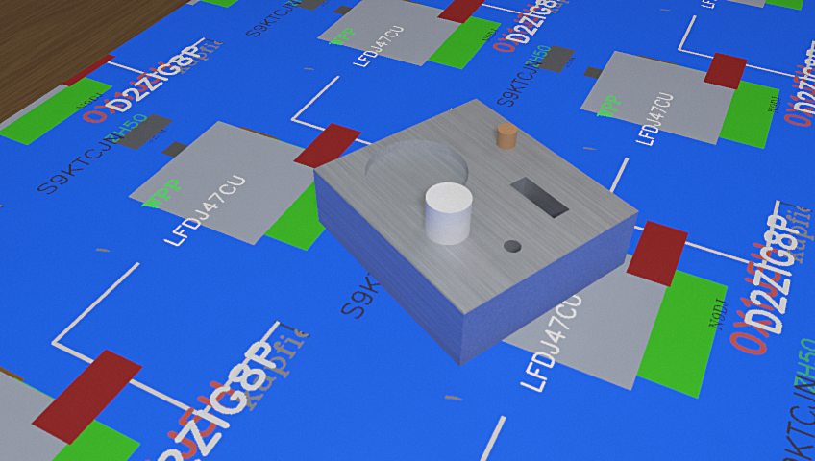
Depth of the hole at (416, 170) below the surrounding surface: 5 mm
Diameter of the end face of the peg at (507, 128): 10 mm
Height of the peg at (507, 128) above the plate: 9 mm
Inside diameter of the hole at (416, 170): 49 mm
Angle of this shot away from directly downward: 47 degrees
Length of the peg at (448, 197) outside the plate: 18 mm
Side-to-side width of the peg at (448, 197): 20 mm
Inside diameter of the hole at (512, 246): 8 mm
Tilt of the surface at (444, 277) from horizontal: 0 degrees
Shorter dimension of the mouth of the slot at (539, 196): 10 mm
